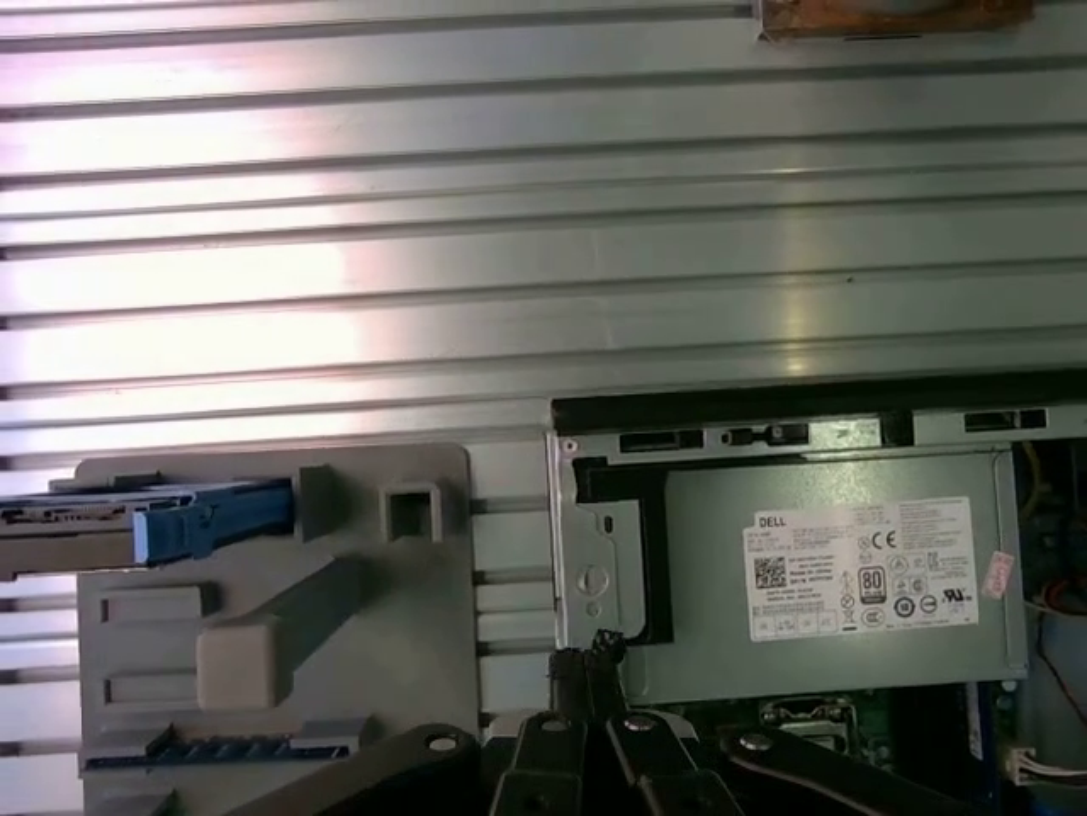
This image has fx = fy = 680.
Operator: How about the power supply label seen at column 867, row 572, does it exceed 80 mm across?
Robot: No.
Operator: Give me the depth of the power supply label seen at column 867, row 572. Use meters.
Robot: 0.221 m.
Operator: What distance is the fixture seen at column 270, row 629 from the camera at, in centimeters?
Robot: 23.4 cm.
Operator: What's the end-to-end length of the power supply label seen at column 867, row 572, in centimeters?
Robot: 7.7 cm.
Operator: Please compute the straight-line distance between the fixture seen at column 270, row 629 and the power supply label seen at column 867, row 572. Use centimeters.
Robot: 20.4 cm.
